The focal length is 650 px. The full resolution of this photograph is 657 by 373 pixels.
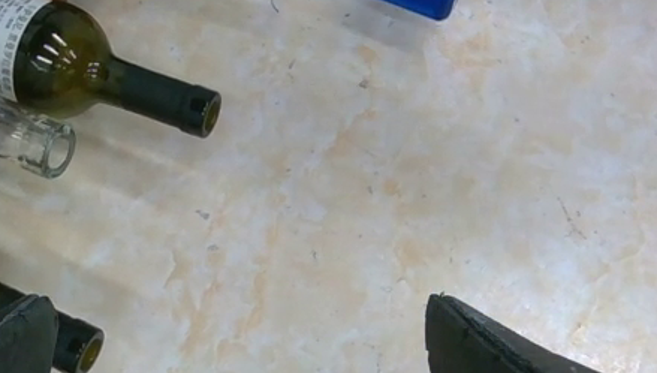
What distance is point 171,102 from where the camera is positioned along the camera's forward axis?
0.379 m

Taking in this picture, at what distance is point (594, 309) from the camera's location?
0.429 m

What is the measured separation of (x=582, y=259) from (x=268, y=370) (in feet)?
0.709

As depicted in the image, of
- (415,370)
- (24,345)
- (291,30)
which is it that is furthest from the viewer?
(291,30)

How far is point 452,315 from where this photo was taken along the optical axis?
134 millimetres

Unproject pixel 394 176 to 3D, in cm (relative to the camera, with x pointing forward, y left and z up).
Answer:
(46.2, -4.4, 0.7)

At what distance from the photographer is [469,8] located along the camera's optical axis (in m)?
0.526

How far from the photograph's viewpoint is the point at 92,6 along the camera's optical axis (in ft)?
1.688

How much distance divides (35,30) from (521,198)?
332 mm

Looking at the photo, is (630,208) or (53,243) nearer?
(53,243)

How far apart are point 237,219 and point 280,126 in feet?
0.258

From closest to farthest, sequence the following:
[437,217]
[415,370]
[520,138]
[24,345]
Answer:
1. [24,345]
2. [415,370]
3. [437,217]
4. [520,138]

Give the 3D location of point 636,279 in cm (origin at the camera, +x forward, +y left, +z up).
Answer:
(43.9, -19.4, -6.0)

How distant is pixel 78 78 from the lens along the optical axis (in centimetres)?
37.8

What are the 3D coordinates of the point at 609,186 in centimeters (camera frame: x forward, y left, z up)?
(46.6, -18.7, -0.1)

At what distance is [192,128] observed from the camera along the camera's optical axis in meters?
0.381

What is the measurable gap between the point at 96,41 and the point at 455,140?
25.4cm

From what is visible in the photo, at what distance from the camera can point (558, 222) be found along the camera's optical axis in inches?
17.84

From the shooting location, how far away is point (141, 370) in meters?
0.395

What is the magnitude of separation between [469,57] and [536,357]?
42.2 cm

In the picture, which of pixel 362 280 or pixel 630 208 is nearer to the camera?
pixel 362 280

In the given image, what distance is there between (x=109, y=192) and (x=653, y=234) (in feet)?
1.204
